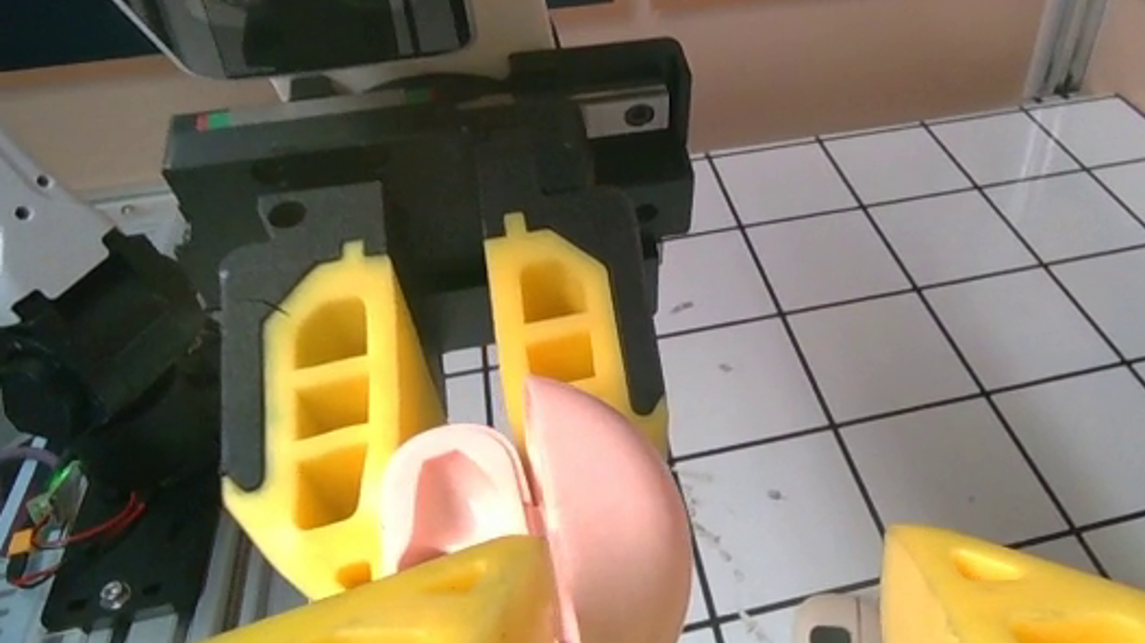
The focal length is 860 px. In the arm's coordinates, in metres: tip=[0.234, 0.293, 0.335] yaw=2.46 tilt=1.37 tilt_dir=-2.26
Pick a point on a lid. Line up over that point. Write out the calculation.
Lid: pixel (611, 511)
Going straight down, the gripper lands: below the picture
Gap right in the picture ≈ -0.012 m
Gap up in the picture ≈ 0.011 m
Picture right, in the arm's axes = (cos(yaw), sin(yaw)) = (cos(2.46), sin(2.46)) = (-0.777, 0.630)
Picture up, in the arm's axes = (-sin(yaw), cos(yaw)) = (-0.630, -0.777)
Move = gap right × picture right + gap up × picture up = -0.012 × (-0.777, 0.630) + 0.011 × (-0.630, -0.777) = (0.002, -0.016) m
Goal = tip + move = (0.234, 0.293) + (0.002, -0.016) = (0.236, 0.277) m
Distance to move = √(0.002² + (-0.016)²) = 0.016 m
Already lined up (within 0.02 m)? 0.016 < 0.02, so yes
